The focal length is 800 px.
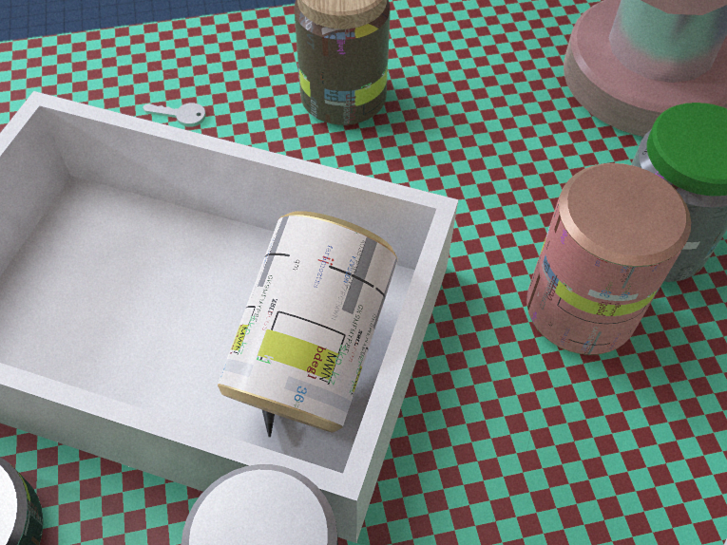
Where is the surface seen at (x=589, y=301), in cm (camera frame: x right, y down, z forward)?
(13.3, 1.7, 47.0)

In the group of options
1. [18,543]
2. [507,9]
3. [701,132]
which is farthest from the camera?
[507,9]

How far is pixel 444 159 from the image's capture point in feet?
2.02

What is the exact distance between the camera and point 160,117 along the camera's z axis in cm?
63.9

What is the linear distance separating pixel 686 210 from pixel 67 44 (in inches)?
20.49

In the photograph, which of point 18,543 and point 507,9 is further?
point 507,9

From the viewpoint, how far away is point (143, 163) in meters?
0.56

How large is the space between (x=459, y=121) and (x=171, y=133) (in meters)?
0.23

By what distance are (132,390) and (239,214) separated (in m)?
0.14

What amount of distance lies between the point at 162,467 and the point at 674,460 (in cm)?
30.3

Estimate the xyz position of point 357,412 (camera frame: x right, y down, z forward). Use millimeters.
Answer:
(-4, 87, 495)

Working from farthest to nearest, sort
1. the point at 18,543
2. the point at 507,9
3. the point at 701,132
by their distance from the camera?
the point at 507,9, the point at 701,132, the point at 18,543

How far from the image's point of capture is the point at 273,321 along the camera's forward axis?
426mm

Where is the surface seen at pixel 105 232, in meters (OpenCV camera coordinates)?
(-0.185, -0.029, 0.571)

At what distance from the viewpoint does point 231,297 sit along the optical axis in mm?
541

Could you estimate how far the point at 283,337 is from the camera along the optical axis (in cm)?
42.2

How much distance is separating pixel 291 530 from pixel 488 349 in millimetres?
226

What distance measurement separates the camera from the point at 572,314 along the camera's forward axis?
48.8cm

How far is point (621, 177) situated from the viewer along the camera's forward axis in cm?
46.4

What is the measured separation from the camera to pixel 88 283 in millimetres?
546

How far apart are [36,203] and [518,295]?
34.5 centimetres

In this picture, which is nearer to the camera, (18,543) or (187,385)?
(18,543)

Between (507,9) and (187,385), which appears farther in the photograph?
(507,9)
